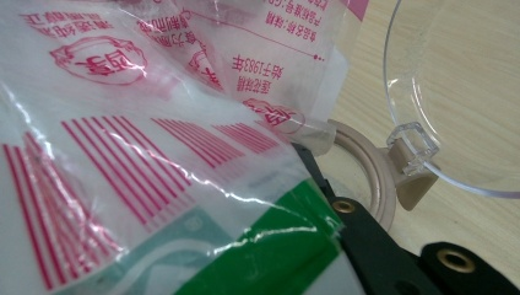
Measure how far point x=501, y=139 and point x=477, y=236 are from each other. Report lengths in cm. They're about 9.1 cm apart.
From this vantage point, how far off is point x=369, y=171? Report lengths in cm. I'd say 12.4 cm.
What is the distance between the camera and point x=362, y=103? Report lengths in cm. Roughly 25.8 cm.
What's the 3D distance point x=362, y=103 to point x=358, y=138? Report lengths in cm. Roughly 14.5 cm.
